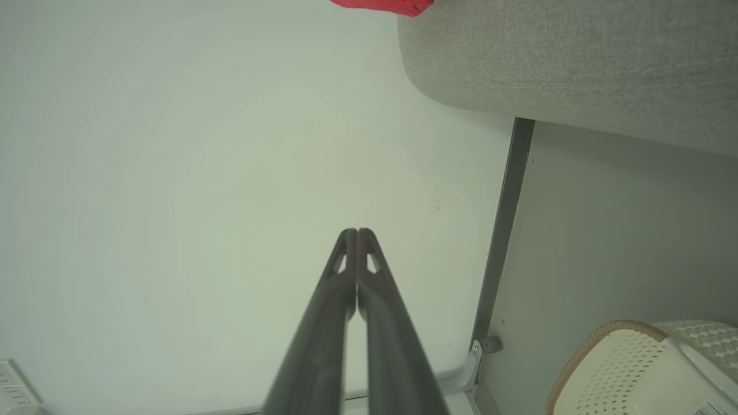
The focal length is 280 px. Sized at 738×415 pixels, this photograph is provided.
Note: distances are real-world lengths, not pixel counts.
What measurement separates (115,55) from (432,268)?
0.783 m

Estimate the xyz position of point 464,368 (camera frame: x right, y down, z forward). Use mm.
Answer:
(324, 468, 937)

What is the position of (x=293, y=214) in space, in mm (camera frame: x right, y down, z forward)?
(-168, -33, 631)

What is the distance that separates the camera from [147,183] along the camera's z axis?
21.25 inches

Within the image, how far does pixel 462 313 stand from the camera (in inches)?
34.33

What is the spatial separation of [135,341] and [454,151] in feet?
3.037

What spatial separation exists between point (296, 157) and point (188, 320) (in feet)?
1.655

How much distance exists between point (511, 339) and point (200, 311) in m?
0.849

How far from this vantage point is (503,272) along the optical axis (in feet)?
2.662

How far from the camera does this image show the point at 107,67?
0.442 m

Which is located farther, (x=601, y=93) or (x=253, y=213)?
(x=253, y=213)

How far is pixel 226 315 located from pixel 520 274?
77.6cm

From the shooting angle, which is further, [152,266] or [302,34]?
[152,266]

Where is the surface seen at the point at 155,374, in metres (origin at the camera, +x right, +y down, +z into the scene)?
(-0.602, 0.411, 0.766)

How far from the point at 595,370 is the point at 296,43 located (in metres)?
0.714

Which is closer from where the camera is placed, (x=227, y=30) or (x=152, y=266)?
(x=227, y=30)

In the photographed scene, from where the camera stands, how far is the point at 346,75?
522mm

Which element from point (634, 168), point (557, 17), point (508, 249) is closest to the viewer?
point (557, 17)

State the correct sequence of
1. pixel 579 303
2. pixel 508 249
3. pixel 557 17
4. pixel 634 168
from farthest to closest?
1. pixel 508 249
2. pixel 579 303
3. pixel 634 168
4. pixel 557 17

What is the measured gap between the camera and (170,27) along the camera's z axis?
439 millimetres

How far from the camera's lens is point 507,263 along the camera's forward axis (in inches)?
31.14

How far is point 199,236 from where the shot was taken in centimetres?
61.1

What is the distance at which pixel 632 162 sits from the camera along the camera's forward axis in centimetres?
43.7
